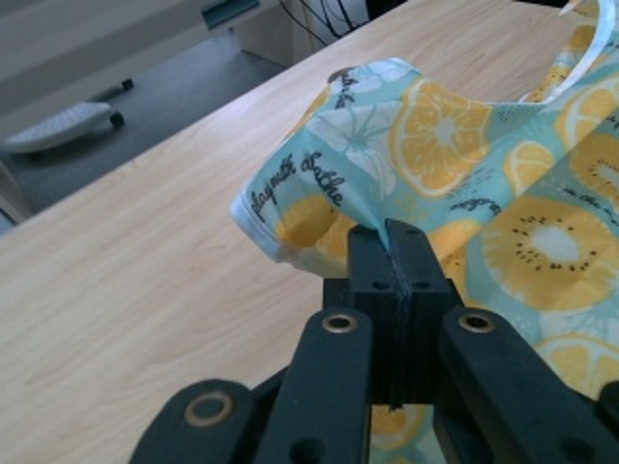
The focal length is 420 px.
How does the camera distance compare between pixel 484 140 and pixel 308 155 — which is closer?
pixel 308 155

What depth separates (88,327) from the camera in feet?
1.014

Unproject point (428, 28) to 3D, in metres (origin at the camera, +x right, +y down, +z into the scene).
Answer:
(0.149, -0.254, 0.512)

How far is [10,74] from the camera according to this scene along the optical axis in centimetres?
112.0

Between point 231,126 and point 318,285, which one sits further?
point 231,126

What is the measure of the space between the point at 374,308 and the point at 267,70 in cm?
188.9

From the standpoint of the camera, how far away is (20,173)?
1.679 metres

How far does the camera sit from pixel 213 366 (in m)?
0.265

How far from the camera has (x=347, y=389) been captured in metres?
0.057

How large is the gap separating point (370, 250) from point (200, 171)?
0.338 metres

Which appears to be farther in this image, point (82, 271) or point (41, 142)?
point (41, 142)

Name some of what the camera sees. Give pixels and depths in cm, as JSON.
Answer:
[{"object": "cloth", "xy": [316, 207], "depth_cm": 11.8}]

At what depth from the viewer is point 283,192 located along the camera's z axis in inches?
4.53

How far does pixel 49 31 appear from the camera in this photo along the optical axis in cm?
112.8

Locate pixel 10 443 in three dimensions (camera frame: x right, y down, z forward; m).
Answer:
(-0.178, 0.127, 0.262)

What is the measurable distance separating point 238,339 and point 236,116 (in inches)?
10.79

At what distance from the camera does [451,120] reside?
14.4 centimetres

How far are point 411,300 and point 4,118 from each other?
1.391 metres
